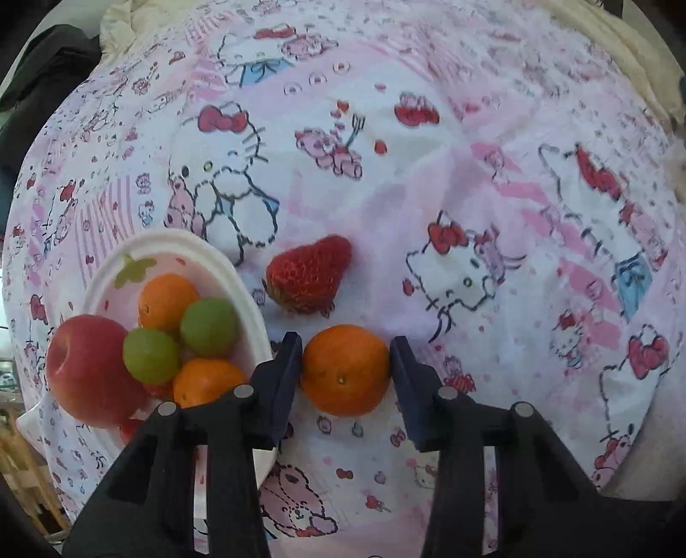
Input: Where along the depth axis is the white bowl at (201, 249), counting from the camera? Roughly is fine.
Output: Roughly 14 centimeters
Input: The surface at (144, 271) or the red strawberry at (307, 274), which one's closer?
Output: The red strawberry at (307, 274)
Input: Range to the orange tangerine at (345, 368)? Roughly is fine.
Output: Roughly 10 centimeters
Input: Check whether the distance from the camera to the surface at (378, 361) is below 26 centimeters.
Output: Yes
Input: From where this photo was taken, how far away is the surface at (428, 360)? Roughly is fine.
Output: Roughly 12 centimeters
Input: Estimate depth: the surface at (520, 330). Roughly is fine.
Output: Roughly 12 centimeters
